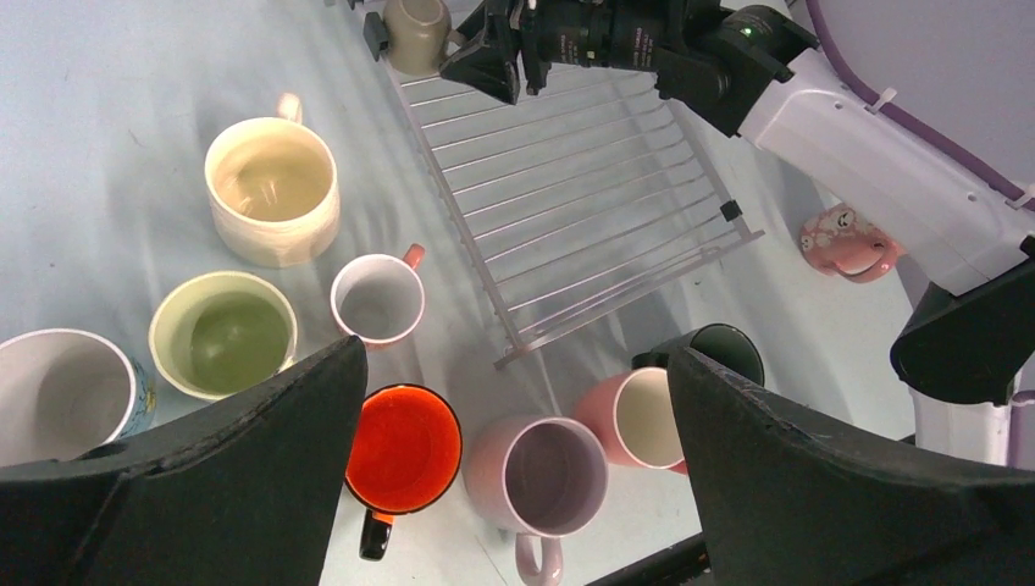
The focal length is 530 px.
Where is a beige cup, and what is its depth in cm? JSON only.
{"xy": [271, 170], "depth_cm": 44.9}
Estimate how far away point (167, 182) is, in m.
0.440
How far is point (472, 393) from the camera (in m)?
0.485
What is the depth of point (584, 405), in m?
0.478
